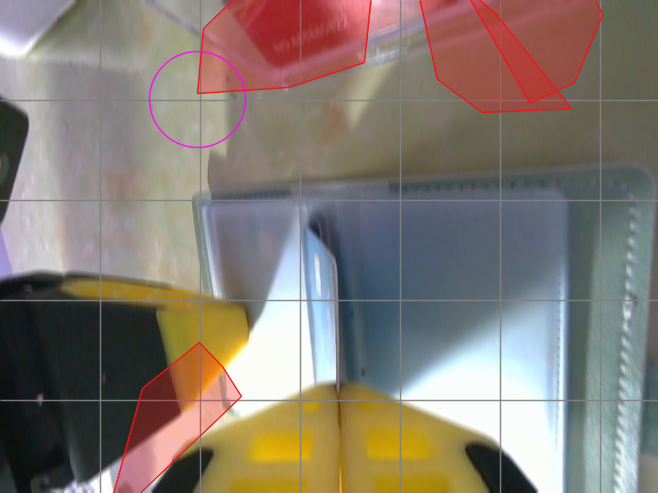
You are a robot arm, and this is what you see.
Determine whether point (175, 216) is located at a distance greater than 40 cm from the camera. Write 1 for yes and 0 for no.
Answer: 0
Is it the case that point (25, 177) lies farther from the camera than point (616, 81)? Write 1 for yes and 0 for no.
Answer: 1
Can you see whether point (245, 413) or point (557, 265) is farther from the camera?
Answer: point (245, 413)
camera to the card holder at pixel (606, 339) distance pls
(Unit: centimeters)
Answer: Somewhere near 8.4 cm.
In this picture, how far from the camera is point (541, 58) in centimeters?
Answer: Close to 8.5 cm.
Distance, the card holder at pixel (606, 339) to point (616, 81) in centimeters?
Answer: Roughly 5.3 cm in a straight line.
